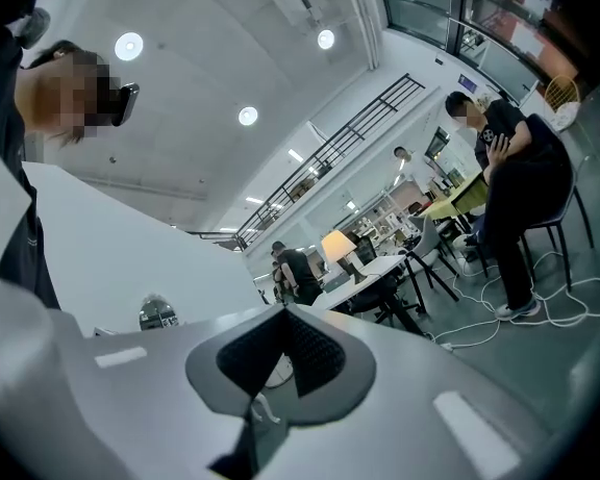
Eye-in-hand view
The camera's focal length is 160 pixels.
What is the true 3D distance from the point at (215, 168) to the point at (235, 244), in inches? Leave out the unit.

111.0

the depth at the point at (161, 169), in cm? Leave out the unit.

366.4

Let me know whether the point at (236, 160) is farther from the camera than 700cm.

nope

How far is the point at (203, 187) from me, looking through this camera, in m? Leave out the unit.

5.005

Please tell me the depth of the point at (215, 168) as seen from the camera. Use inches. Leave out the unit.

180.2

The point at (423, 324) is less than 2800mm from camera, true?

yep

